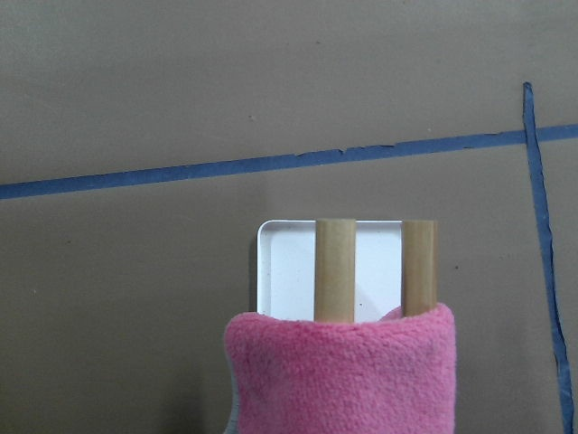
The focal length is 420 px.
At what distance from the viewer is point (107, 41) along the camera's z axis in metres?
0.293

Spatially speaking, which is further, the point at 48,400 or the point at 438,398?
the point at 48,400

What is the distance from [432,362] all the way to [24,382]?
273 millimetres

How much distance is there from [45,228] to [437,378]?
26.4 cm

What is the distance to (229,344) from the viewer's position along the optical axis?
162mm

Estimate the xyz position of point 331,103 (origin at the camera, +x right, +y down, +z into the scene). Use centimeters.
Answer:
(3.0, -8.1, 29.5)

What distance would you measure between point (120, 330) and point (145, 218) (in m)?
0.078

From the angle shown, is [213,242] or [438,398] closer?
[438,398]

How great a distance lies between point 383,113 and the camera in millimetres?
296

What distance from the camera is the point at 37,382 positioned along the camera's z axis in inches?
11.17

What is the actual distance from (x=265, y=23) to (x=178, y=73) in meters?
0.071

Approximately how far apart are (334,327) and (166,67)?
23.1 cm

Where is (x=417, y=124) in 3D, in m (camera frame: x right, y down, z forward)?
(0.090, -0.067, 0.296)

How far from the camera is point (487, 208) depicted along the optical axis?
0.966ft

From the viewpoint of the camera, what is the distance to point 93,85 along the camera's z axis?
11.50 inches

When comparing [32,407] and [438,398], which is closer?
[438,398]

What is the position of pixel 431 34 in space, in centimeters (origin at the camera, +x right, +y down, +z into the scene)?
(10.1, -13.1, 29.8)

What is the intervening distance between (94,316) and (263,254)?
0.122 meters

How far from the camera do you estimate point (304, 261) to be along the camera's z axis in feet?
0.948

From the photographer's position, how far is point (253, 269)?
0.289m

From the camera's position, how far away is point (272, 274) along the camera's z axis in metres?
0.288
